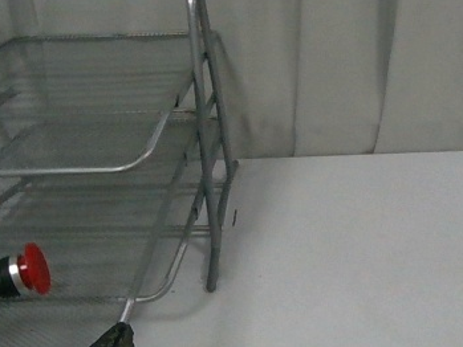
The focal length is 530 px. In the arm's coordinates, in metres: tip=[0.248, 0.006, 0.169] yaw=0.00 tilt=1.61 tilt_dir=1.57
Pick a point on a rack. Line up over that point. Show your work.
Rack: at (199, 133)
Where the gripper would land: below the picture
Gap right in the picture ≈ -0.095 m
Gap up in the picture ≈ 0.398 m
Picture right, in the arm's axes = (cos(yaw), sin(yaw)) = (cos(0.00), sin(0.00)) = (1.000, 0.000)
Picture up, in the arm's axes = (-sin(yaw), cos(yaw)) = (0.000, 1.000)
Move = gap right × picture right + gap up × picture up = -0.095 × (1.000, 0.000) + 0.398 × (0.000, 1.000) = (-0.095, 0.398) m
New position = tip + move = (0.248, 0.006) + (-0.095, 0.398) = (0.153, 0.404) m
Distance to move = √((-0.095)² + 0.398²) = 0.409 m
Lined up to begin with (within 0.02 m)? 0.409 ≥ 0.02, so no
